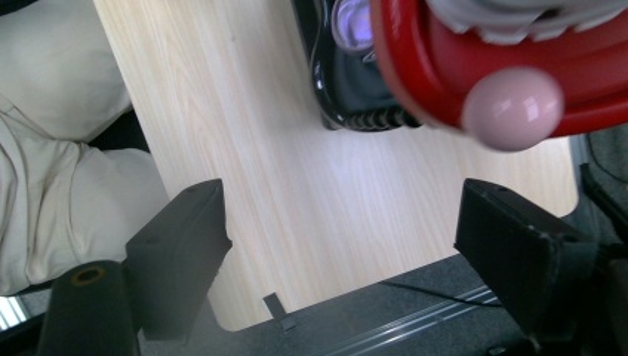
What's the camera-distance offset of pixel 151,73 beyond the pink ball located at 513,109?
~0.303 m
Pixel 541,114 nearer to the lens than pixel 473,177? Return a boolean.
True
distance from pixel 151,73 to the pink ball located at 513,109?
~0.426 m
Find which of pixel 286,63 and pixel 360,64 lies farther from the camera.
Pixel 286,63
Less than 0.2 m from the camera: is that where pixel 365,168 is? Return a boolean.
False
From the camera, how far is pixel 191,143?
~0.433 m
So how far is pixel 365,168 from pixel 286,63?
~0.182 m
